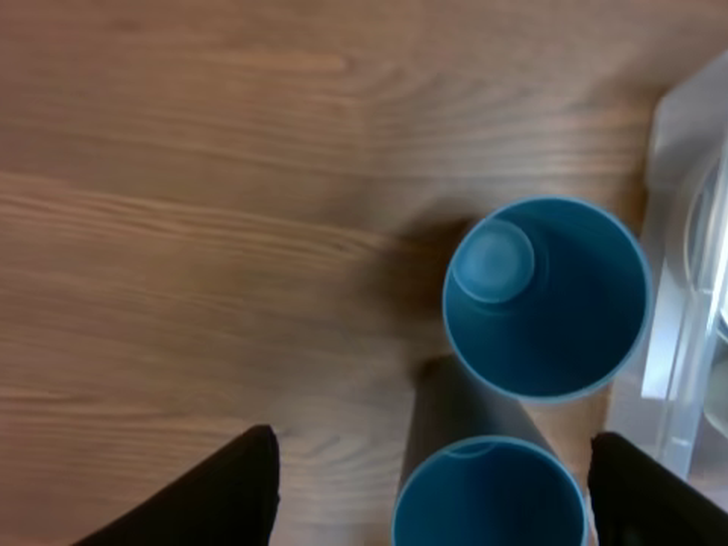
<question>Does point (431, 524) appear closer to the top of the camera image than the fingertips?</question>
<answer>No.</answer>
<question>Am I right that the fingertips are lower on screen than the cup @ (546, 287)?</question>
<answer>Yes.</answer>
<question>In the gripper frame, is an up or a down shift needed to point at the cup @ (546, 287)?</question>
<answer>down</answer>
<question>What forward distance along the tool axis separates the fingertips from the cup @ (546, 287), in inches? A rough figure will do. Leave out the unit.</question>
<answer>9</answer>
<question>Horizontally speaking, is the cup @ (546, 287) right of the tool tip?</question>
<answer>Yes.</answer>
